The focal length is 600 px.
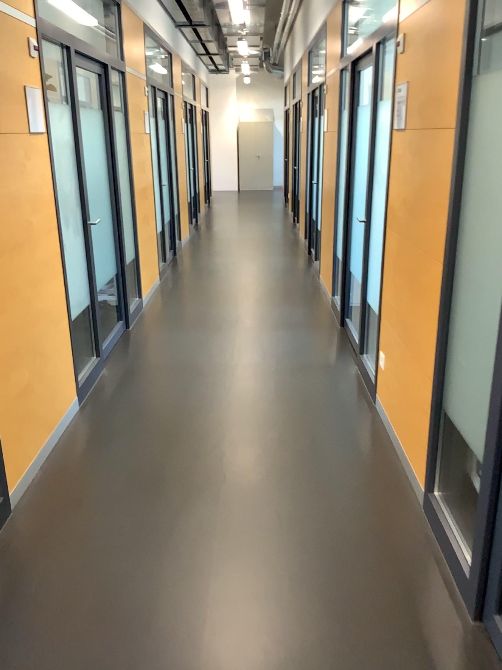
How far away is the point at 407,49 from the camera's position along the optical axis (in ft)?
9.29

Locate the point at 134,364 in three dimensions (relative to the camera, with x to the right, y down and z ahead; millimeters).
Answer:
(-829, 212, 4311)

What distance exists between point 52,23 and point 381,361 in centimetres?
249

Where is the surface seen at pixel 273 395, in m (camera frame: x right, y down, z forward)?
(0.14, 0.38, 3.78)

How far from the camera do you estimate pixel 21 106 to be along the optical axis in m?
2.54

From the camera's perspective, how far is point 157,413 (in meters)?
3.57

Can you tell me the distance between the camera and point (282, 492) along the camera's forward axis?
2771mm

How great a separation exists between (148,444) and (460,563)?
5.44ft

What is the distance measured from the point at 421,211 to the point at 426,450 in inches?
41.6

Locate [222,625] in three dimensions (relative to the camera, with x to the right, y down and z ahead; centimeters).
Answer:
(-9, 97, 203)

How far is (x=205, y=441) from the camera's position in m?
3.23

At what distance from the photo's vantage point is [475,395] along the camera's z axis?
2062mm

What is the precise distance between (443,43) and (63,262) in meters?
2.15

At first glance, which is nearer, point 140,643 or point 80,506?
point 140,643

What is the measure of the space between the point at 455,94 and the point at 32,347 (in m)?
2.11

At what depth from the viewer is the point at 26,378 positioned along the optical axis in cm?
278

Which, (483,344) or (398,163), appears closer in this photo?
(483,344)

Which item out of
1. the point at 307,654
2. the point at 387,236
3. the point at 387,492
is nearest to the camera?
the point at 307,654

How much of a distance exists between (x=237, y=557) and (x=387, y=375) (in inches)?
55.0

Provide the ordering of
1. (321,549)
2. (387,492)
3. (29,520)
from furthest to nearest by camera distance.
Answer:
(387,492), (29,520), (321,549)

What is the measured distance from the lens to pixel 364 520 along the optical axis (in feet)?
8.39

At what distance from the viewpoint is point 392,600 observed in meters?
2.13

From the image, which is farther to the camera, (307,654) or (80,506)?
(80,506)
